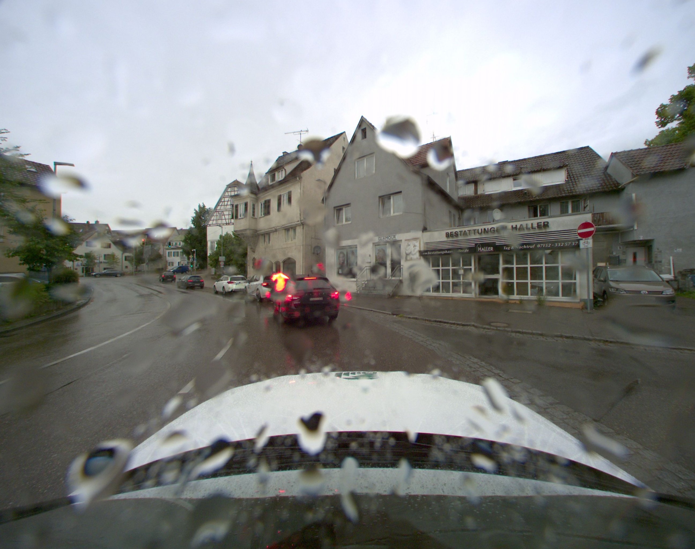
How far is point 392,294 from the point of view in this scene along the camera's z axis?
15766mm

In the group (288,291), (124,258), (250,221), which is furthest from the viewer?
(124,258)

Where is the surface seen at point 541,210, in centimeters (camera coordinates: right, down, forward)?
(1660, -541, 2281)

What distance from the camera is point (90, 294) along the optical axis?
2008 cm

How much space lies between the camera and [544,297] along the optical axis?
35.7ft

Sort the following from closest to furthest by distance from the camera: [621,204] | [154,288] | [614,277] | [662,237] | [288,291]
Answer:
1. [288,291]
2. [614,277]
3. [662,237]
4. [621,204]
5. [154,288]

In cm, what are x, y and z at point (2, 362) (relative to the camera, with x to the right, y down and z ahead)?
(-1147, 291, 853)

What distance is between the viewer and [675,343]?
5569 mm

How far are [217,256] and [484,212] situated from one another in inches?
1369

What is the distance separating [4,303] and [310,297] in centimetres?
1059

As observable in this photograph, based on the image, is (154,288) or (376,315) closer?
(376,315)

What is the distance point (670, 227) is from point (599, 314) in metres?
13.5

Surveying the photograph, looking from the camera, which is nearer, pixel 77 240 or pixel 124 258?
pixel 77 240

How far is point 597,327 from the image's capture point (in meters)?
6.85

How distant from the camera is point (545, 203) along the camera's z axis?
19851 millimetres

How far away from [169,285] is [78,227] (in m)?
28.2

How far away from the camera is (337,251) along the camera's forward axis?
19.1 metres

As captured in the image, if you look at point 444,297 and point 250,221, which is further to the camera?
point 250,221

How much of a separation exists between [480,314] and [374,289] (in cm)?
720

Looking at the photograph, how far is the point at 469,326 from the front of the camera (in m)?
7.25

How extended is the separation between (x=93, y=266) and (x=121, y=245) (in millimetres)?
7464

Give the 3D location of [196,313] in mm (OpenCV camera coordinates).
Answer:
(-6203, 1605, 10355)

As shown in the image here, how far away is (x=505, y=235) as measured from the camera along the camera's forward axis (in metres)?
12.2
